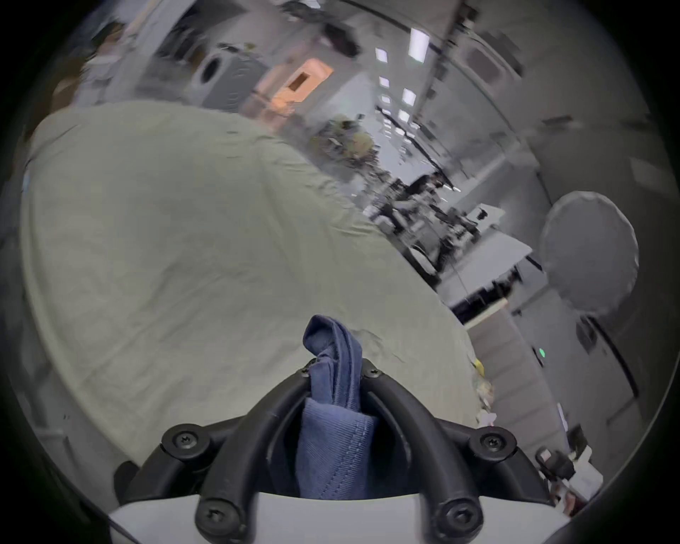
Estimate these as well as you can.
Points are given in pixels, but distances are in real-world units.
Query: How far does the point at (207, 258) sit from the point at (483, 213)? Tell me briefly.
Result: Looks like 127.9 in.
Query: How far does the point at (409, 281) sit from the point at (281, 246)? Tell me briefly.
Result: Looks like 24.5 in.
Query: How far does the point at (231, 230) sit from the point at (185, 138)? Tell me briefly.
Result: Looks like 16.3 in.
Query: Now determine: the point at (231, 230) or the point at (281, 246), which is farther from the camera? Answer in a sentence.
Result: I'd go with the point at (281, 246).
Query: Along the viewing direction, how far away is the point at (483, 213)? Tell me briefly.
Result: Close to 94.1 in.
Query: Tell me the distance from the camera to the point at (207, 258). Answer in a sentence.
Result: The camera is 10.1 in from the point at (207, 258).
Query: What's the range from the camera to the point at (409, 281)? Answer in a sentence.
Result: The camera is 33.2 in from the point at (409, 281).
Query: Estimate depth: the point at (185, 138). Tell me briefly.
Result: Maybe 15.2 in.
